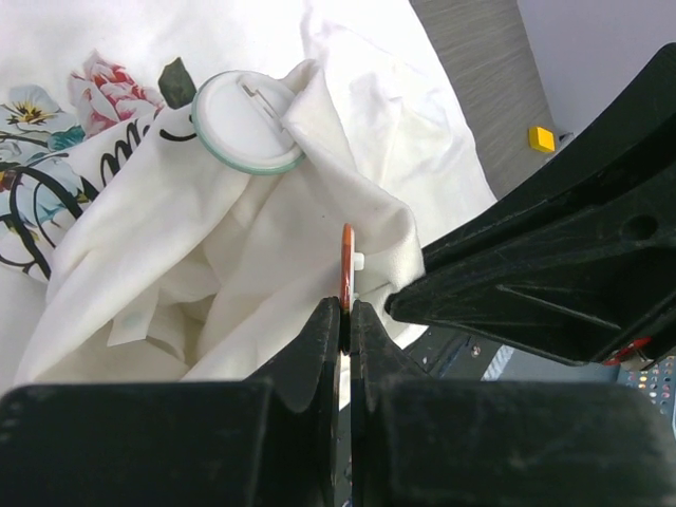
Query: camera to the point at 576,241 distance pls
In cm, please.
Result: 13.4 cm
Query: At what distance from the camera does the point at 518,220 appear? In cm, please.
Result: 15.1 cm
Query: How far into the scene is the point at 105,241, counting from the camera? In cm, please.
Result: 17.9 cm
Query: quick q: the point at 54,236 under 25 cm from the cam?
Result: Yes
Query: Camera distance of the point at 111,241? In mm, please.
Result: 179 mm
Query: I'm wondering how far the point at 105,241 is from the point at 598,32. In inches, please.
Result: 26.4 in
